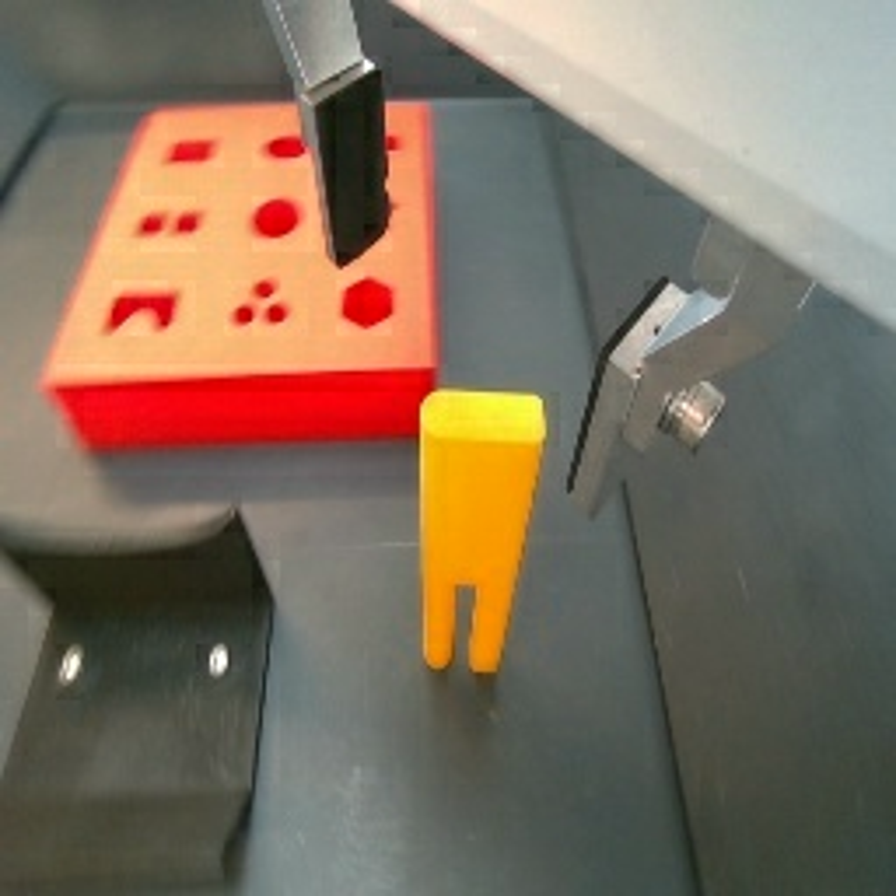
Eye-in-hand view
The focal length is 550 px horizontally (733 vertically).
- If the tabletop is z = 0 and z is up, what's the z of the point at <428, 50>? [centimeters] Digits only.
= 3.4
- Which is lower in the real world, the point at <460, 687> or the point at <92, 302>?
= point at <460, 687>
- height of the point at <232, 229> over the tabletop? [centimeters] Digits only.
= 4.9
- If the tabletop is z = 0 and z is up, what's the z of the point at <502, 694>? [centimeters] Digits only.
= 0.0
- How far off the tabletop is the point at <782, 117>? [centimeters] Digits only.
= 25.4
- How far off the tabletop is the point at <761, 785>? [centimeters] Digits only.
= 3.5
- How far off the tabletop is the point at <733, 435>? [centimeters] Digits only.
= 5.8
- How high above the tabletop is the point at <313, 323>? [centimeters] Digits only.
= 5.0
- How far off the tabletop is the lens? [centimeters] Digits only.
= 28.6
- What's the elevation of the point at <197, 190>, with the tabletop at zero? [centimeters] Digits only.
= 4.9
